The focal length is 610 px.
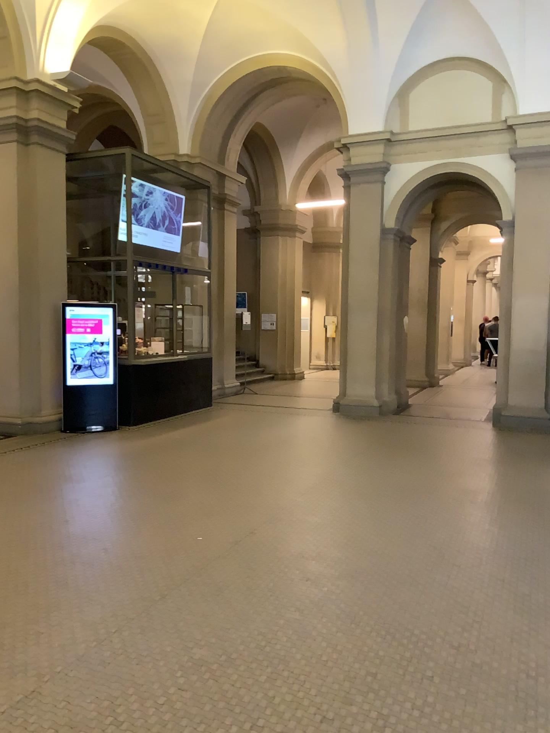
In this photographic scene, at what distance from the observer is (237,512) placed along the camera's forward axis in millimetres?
4855

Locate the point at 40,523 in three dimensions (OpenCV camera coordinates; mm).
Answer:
(-1742, 1234, 4539)

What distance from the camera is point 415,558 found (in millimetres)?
4012

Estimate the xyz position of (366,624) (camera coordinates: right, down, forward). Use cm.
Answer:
(48, 138, 317)

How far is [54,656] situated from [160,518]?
190cm

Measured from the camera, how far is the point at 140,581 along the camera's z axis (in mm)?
3625

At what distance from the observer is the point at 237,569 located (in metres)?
3.81

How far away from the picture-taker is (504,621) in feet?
10.6

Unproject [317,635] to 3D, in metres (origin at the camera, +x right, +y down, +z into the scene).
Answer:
(0.22, 1.39, 3.06)

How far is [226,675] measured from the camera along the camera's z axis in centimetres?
271

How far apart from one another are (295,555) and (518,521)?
1825mm

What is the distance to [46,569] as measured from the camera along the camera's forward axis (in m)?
3.76

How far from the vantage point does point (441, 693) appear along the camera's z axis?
2.60 metres

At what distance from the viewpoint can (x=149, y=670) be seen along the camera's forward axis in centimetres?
274
